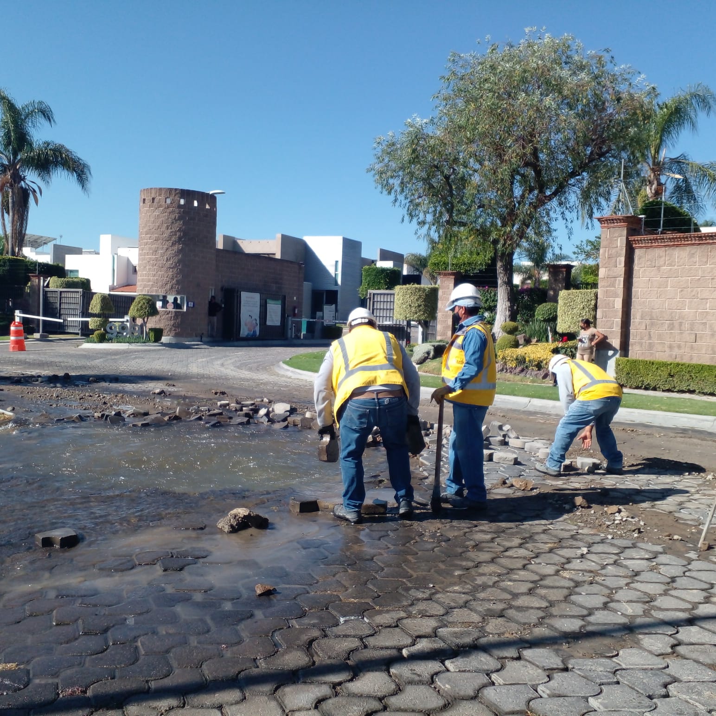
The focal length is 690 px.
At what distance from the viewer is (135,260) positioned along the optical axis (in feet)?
175

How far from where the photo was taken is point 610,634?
359 cm

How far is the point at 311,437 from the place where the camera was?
9469 mm

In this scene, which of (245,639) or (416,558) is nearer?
(245,639)

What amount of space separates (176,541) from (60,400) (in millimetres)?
8334

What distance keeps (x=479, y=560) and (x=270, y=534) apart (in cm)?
152

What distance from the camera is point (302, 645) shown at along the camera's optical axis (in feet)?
10.9

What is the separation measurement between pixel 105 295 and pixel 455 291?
29.6 meters

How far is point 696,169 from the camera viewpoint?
28.5 meters

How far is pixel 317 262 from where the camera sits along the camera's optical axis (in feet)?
184

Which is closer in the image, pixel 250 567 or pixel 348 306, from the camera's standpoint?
pixel 250 567

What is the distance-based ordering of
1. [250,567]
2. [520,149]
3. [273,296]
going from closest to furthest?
[250,567]
[520,149]
[273,296]

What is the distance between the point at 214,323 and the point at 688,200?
22.6m

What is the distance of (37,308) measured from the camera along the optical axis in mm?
36281

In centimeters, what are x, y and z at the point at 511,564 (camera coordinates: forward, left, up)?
(461, -102, -137)

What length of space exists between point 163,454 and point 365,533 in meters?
3.47

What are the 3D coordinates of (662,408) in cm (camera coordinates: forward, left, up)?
(1302, -573, -95)

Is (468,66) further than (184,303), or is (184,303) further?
(184,303)

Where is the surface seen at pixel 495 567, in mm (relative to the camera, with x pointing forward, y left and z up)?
(4543, -898, -1372)

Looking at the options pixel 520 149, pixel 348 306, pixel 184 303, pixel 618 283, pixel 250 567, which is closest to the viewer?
pixel 250 567

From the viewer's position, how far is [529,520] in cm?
568

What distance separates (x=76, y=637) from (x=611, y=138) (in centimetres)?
2278

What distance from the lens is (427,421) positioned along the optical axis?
10898 millimetres
